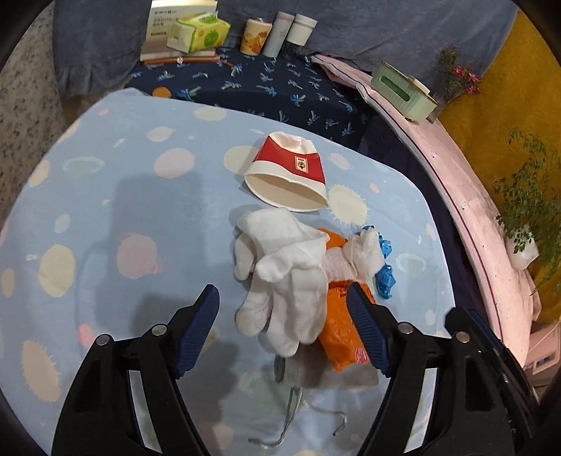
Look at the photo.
Operator: Under 30 cm from the camera, point <384, 68>? Answer yes or no.
Robot: No
Operator: What distance is there between the light blue cloth near <140, 218> and point <107, 301> (cm)? Leave out the unit.
Robot: 8.2
Operator: Depth of point <173, 110> from the viewer (cm)? Leave out the unit.
Robot: 25.7
Operator: Which is closer to the camera if you compare point <415, 290> and the light blue cloth near <140, 218>?
Robot: light blue cloth near <140, 218>
Operator: Which sits further from the lens, point <143, 255> or point <379, 228>?
Robot: point <379, 228>
Operator: Calculate the distance from point <384, 68> to point <173, 110>. [cm] Leave out the unit.
Robot: 59.9
Operator: How far away from the viewer does point <213, 128> sit (cm)? Leave out the unit.
Robot: 25.8
